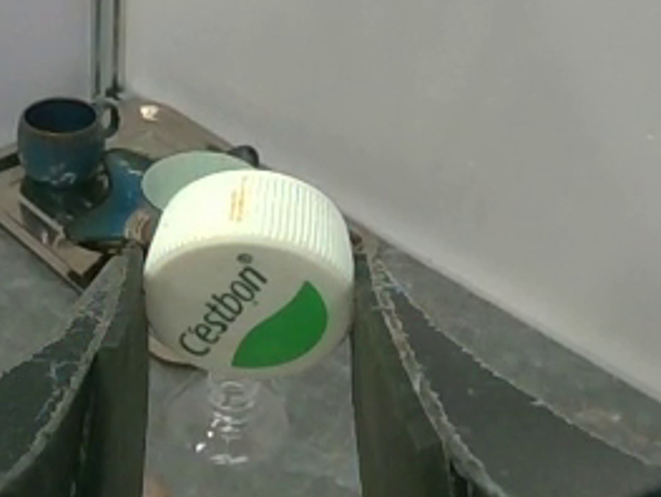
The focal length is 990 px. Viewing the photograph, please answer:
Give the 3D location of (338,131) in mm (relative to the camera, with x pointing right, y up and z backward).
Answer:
(7, 116, -963)

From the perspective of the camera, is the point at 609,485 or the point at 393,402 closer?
the point at 609,485

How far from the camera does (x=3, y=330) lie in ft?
2.55

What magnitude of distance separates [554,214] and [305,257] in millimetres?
741

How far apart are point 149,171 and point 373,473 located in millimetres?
787

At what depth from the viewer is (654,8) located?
2.349ft

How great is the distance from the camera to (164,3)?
104.5cm

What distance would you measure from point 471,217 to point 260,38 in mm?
280

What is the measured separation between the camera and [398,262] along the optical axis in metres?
0.92

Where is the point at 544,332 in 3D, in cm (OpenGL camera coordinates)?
(18.1, -7.0, -86.6)

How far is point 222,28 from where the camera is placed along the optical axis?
3.306ft

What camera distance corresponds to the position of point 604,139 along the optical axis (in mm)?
788

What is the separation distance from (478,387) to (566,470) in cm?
2.3

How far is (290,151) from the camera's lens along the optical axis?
3.332 feet

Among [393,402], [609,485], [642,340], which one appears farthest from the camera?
[642,340]

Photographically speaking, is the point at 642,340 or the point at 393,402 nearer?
the point at 393,402

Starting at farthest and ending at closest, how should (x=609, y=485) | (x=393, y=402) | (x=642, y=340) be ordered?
1. (x=642, y=340)
2. (x=393, y=402)
3. (x=609, y=485)

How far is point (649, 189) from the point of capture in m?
0.78

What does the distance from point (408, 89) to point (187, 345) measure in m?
0.77

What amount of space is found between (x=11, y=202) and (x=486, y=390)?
0.87 metres

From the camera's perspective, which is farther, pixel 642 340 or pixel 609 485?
pixel 642 340

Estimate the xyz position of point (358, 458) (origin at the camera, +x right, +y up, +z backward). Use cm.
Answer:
(0.3, -2.2, -10.7)

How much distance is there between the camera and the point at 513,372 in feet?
2.71
